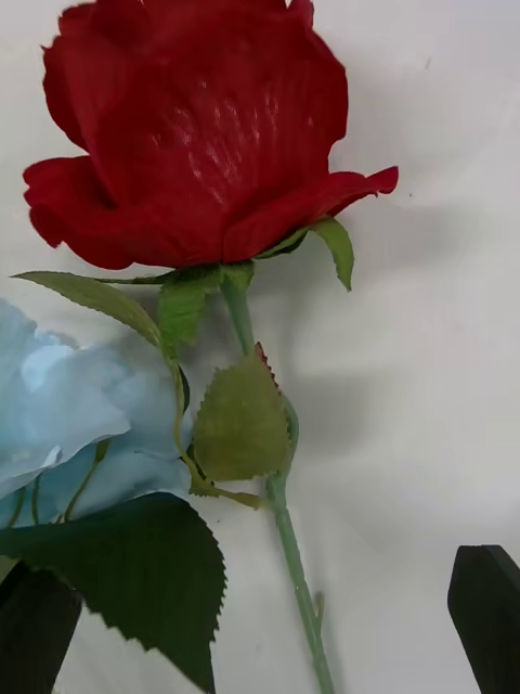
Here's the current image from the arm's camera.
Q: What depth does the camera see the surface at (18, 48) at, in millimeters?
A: 150
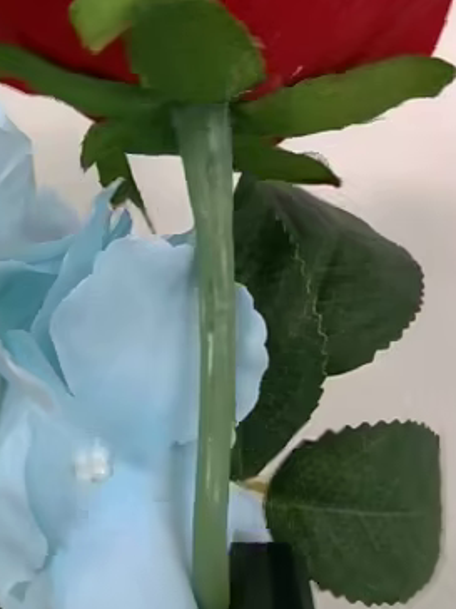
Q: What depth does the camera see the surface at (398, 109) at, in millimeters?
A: 217
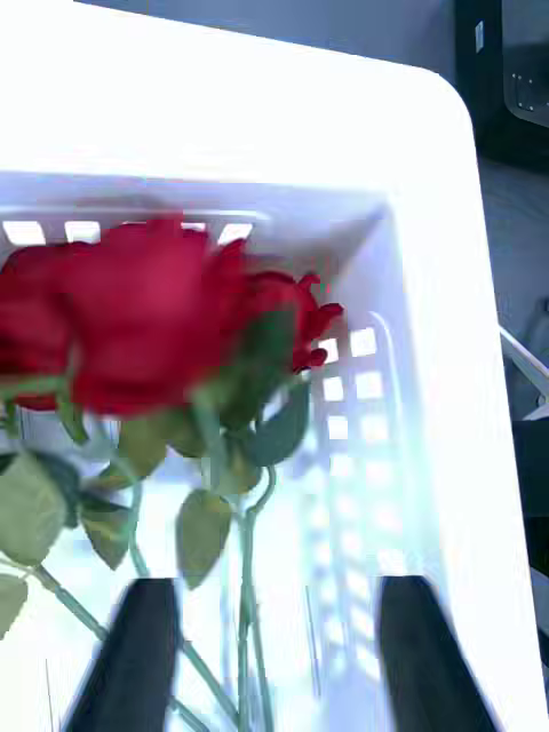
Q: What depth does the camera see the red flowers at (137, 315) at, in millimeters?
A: 153
